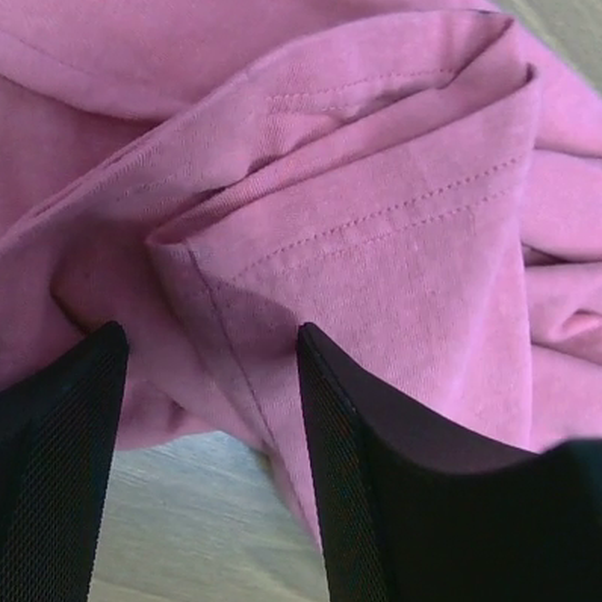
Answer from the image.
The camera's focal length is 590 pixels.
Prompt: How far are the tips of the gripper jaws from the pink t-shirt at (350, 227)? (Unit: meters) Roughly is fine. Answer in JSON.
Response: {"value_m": 0.04}

